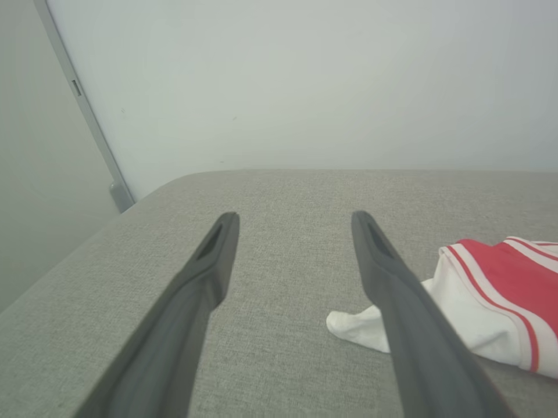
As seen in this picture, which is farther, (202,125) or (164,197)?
(202,125)

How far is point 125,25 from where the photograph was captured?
2.050 ft

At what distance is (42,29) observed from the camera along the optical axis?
2.100 feet

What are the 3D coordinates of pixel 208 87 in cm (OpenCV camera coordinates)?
(-15.6, -27.5, 64.6)

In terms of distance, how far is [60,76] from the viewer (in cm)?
69.4

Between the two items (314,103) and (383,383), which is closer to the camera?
(383,383)

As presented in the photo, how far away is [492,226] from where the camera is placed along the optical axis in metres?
0.267

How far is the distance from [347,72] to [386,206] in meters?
0.337

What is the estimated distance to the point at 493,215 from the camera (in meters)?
0.281

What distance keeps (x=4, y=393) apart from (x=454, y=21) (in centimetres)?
72.2

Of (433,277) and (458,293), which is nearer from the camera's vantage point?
(458,293)

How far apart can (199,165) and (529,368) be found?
29.58 inches

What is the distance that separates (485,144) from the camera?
0.524 meters

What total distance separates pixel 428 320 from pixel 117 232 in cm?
42.4

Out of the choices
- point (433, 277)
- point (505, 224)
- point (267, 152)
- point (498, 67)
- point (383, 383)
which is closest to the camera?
point (383, 383)

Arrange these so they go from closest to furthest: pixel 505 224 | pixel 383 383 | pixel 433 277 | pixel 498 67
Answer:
pixel 383 383 < pixel 433 277 < pixel 505 224 < pixel 498 67

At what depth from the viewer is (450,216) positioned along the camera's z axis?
291mm

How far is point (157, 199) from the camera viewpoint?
46.9cm

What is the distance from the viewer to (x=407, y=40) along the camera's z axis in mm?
475

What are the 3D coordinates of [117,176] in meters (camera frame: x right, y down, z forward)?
(-0.472, -0.097, 0.872)

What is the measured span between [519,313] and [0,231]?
2.805ft

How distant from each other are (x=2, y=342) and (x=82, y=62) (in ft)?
2.256

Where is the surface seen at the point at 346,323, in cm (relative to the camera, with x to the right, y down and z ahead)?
(4.7, 8.0, 19.6)
